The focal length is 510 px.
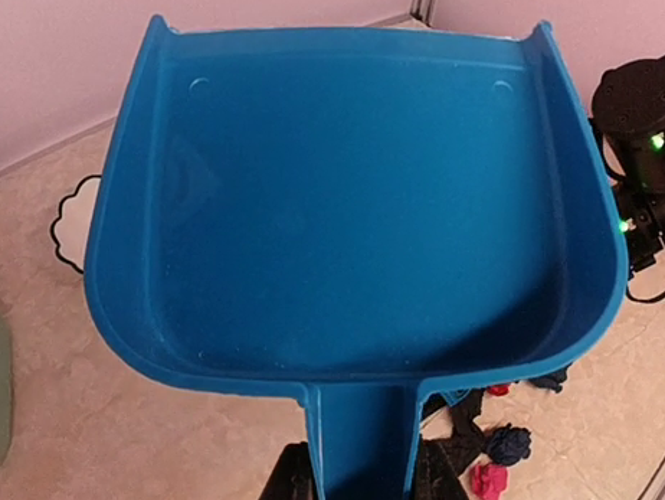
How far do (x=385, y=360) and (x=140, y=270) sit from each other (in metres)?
0.060

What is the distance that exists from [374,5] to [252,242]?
0.824m

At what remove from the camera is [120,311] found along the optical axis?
0.328 ft

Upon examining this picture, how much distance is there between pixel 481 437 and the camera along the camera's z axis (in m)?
0.391

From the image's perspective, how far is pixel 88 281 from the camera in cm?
9.4

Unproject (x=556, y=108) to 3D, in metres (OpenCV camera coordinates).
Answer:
(0.061, -0.038, 0.126)

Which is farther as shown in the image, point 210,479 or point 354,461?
point 210,479

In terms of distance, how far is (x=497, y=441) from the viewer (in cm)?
38.3

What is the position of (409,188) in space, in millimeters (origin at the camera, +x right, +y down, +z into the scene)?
(19, -15, 124)

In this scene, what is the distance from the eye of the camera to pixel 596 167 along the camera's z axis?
109mm

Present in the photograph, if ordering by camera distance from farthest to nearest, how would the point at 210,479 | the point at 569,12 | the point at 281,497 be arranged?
1. the point at 569,12
2. the point at 210,479
3. the point at 281,497

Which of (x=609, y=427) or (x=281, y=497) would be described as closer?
(x=281, y=497)

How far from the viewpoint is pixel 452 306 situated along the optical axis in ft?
0.372

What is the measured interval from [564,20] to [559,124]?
70.9 cm

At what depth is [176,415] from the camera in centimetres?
39.3

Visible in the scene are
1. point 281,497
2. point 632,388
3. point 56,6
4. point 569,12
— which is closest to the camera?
point 281,497

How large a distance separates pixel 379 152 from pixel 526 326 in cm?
5.6

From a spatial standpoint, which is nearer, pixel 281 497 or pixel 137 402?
pixel 281 497

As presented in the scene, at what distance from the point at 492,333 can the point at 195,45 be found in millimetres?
116

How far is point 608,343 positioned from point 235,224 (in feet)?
1.517

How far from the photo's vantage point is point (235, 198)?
0.124m

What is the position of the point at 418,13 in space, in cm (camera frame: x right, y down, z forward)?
(16.3, -45.3, 89.6)

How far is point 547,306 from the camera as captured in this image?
112 millimetres
